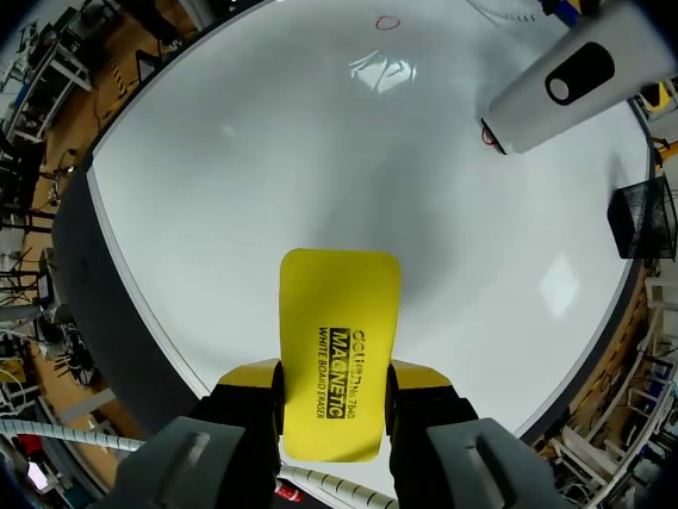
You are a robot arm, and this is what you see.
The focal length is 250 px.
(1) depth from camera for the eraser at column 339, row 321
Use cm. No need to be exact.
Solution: approx. 10cm
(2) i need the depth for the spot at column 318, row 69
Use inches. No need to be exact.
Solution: approx. 7in
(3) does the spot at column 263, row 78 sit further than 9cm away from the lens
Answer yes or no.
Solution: yes
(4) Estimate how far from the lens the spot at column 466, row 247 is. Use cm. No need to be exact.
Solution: approx. 17cm
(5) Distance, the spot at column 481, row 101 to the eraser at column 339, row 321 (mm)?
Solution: approx. 229mm
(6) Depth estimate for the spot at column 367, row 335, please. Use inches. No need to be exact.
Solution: approx. 4in
